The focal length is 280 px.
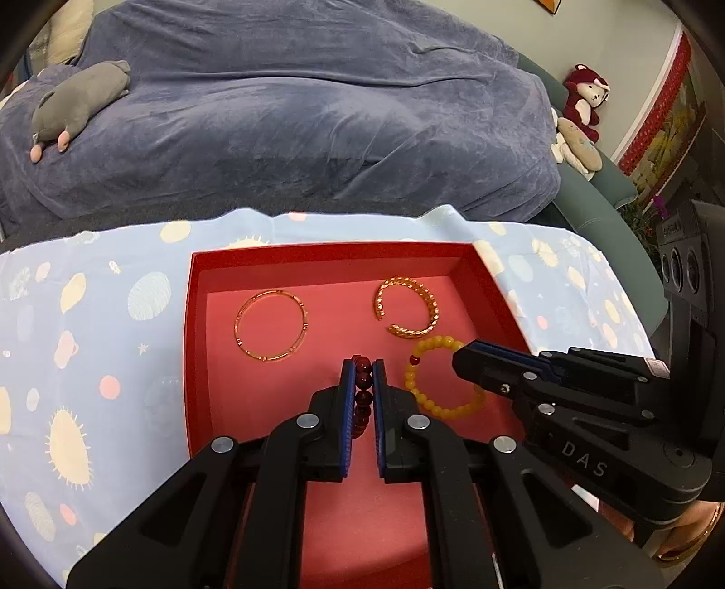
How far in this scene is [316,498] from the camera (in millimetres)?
143

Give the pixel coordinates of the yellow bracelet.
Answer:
(428, 402)

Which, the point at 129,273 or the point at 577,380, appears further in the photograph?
the point at 129,273

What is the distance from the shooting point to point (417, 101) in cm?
84.1

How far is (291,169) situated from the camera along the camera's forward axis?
2.084 feet

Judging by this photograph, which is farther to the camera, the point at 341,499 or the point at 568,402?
the point at 341,499

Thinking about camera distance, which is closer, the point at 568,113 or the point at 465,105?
the point at 465,105

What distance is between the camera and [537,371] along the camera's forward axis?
0.113m

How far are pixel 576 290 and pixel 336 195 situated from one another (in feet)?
2.081

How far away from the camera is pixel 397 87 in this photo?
0.847 metres

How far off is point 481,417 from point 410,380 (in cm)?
7.6

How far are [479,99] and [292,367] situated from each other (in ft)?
3.967

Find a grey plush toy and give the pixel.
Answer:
(76, 108)

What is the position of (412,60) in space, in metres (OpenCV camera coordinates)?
(0.198, -0.932, 0.811)

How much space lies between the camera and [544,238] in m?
0.417

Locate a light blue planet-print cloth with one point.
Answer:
[91,363]

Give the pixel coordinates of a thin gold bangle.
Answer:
[270,331]

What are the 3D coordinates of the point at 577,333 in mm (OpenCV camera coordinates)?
(299, 54, 301)

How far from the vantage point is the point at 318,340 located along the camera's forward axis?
0.209 metres

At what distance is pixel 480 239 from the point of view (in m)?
0.300

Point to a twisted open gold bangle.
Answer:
(408, 312)

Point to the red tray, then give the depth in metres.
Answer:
(195, 344), 0.153 metres

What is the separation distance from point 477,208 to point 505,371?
3.041 ft
